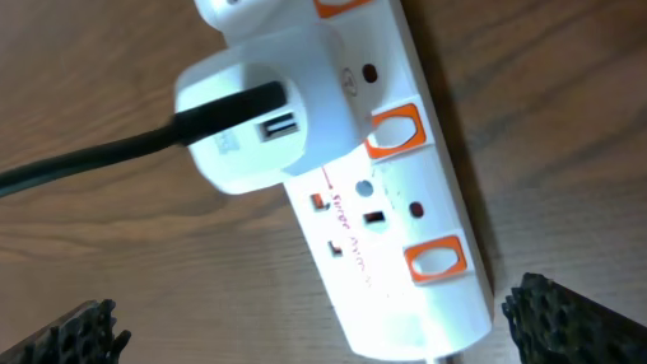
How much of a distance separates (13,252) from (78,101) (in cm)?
20.9

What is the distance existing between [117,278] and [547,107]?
0.981ft

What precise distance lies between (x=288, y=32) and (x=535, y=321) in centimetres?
10.3

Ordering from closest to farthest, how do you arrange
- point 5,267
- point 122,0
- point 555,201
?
point 555,201 < point 122,0 < point 5,267

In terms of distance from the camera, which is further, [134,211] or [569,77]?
[134,211]

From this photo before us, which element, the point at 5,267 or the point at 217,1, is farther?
the point at 5,267

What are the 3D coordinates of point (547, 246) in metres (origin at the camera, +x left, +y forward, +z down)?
(-0.090, 0.173, 0.026)

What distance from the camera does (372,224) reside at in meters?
0.171

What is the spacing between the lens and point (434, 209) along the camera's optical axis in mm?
162

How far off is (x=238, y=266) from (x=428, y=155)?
0.141 meters

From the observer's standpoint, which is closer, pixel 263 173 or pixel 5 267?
pixel 263 173

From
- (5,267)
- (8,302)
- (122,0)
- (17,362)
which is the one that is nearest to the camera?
(17,362)

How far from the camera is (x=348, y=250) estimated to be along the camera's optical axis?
0.181 m

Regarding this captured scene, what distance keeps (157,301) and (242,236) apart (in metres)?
0.111

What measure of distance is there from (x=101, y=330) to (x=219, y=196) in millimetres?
149

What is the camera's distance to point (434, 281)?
17.1 cm

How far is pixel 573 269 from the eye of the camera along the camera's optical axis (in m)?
0.172

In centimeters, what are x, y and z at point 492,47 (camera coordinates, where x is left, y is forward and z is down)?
(-6.1, 15.3, -4.9)

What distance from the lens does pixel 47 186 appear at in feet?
0.981

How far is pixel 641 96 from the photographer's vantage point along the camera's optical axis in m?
0.143

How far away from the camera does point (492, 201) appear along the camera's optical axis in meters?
0.175

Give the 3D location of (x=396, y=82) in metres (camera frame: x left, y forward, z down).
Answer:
(-0.026, 0.150, -0.036)

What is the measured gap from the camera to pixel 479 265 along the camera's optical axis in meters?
0.179
